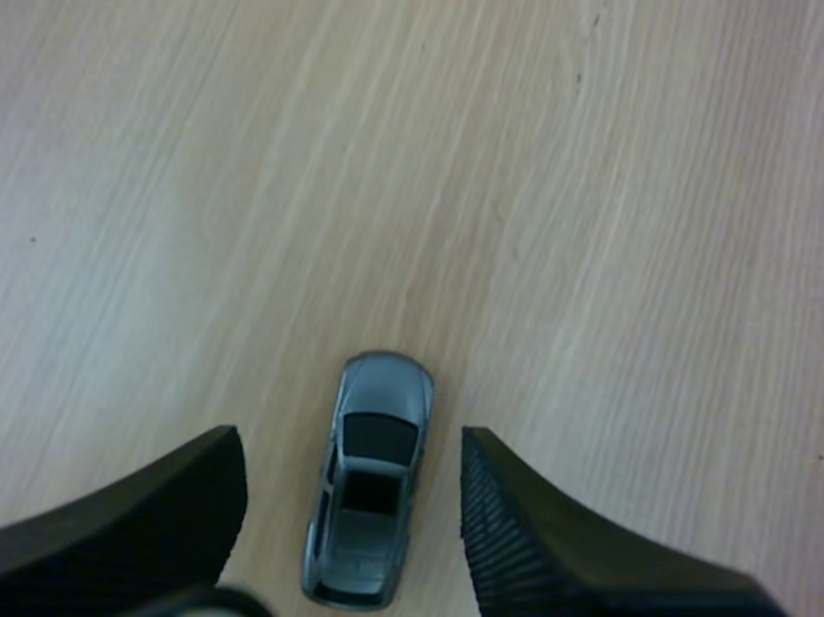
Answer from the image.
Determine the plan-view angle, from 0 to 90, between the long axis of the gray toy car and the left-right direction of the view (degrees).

79 degrees

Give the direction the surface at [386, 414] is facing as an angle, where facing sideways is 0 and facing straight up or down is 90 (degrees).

74 degrees

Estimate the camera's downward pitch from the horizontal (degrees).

82 degrees

